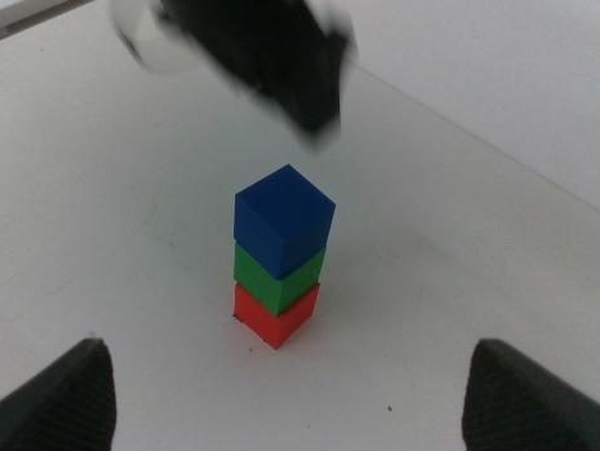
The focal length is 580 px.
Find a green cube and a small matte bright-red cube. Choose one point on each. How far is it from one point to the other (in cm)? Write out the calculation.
Green cube: pixel (277, 293), depth ≈ 43.1 cm
Small matte bright-red cube: pixel (275, 327), depth ≈ 47.1 cm
Difference across the image ≈ 3.3 cm
Depth difference = 47.1 − 43.1 = 4.0 cm
Straight-line distance = √(difference across the image² + depth difference²) = √(3.3² + 4.0²) = 5.2 cm
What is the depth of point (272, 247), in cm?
39.6
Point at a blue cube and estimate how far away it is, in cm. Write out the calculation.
Location: (282, 215)
Edges: (248, 252), (314, 187)
Span in the image = √((314 − 248)² + (252 − 187)²) = 93 px
True span ≈ 6.8 cm
Distance = focal length × true span / span in the image = 580 × 6.8 / 93 = 42.4 cm
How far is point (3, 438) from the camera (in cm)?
7.7
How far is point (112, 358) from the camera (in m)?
0.483
